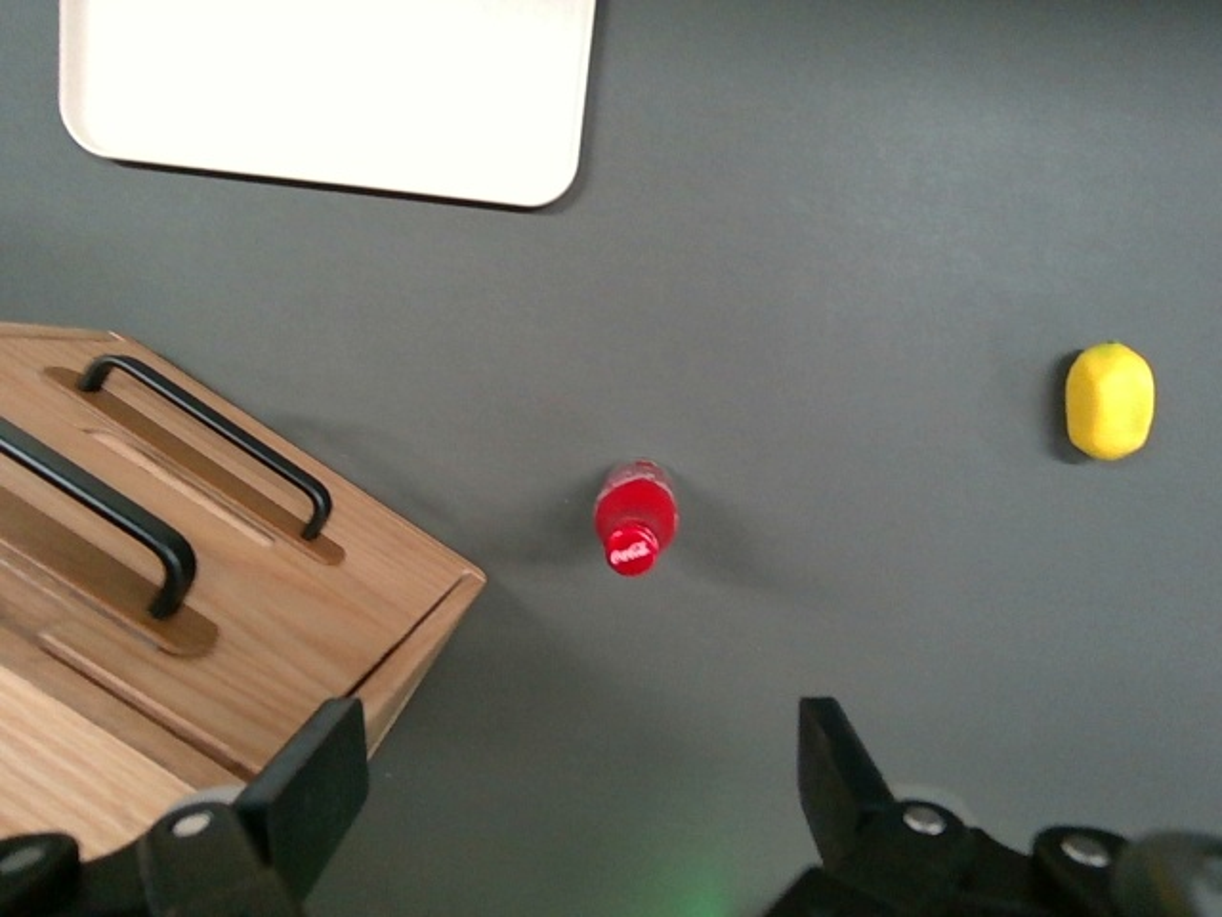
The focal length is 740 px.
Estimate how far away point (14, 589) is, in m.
0.267
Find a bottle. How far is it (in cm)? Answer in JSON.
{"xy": [634, 507], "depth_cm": 42.7}
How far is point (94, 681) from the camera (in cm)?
25.9
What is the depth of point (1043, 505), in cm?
56.0
